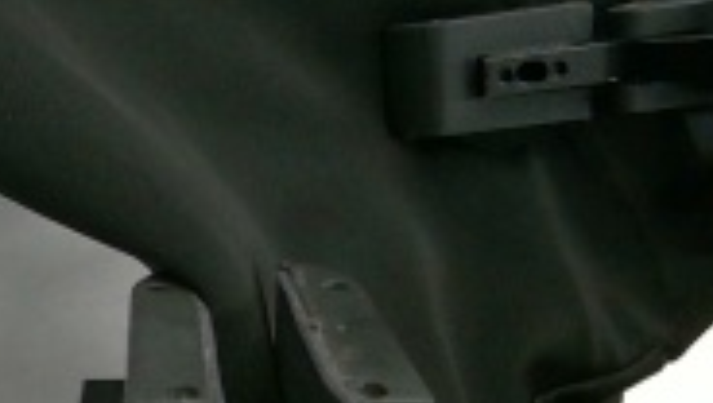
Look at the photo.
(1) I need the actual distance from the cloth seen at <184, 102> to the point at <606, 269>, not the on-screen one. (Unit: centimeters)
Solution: 10.4 cm
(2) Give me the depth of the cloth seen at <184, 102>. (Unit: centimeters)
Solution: 14.9 cm
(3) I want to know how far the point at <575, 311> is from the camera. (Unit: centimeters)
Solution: 19.5 cm
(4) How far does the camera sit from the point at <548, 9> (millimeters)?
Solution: 179 mm
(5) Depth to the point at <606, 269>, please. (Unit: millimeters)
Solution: 201 mm
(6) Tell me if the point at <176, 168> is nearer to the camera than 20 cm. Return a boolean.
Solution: True
